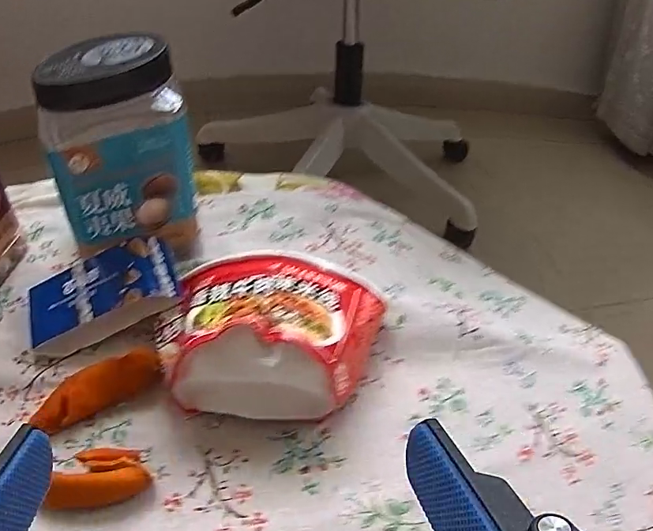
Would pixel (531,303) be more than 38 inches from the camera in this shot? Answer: No
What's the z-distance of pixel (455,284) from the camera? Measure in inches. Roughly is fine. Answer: 16 inches
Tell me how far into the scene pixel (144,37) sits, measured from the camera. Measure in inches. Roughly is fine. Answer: 11 inches
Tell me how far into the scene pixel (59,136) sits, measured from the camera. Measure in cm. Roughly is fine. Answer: 25 centimetres
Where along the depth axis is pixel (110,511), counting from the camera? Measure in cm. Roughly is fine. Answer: 21 centimetres
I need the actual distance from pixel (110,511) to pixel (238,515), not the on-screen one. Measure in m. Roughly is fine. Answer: 0.07 metres
